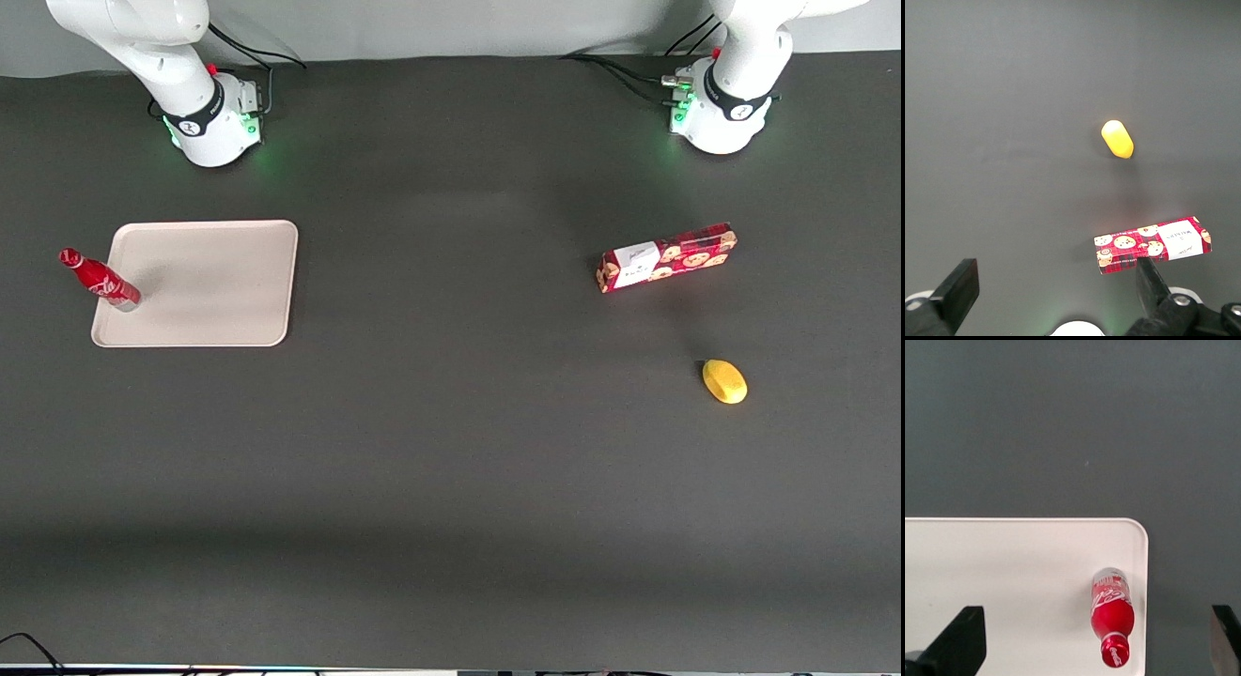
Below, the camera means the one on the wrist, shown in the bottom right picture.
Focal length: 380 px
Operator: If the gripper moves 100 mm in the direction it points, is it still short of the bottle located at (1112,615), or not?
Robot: Yes.
